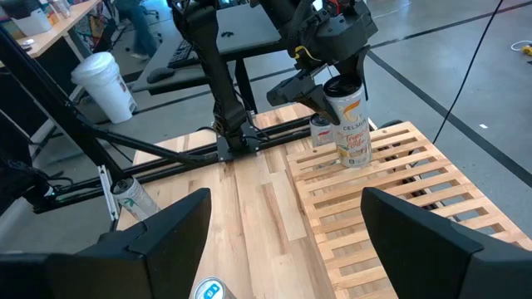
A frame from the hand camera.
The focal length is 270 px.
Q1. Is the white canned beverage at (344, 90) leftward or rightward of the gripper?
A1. Confirmed: right.

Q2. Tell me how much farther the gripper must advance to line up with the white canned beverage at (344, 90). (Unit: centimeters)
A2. Roughly 28.9 centimeters.

